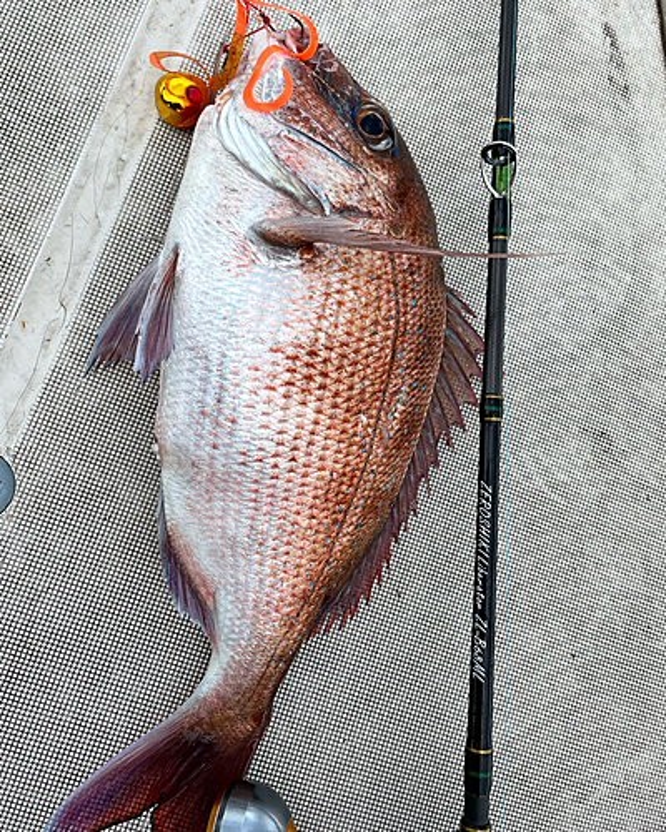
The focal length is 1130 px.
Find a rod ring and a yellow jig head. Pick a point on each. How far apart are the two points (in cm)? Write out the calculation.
Rod ring: pixel (498, 162), depth ≈ 57.9 cm
Yellow jig head: pixel (180, 92), depth ≈ 59.9 cm
Gap across the image ≈ 17.0 cm
Depth gap = 59.9 - 57.9 = 2.0 cm
Total distance = √(gap across the image² + depth gap²) = √(17.0² + 2.0²) = 17.1 cm
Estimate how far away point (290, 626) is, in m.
0.55
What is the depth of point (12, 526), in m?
0.59
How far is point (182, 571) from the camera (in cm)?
57.4
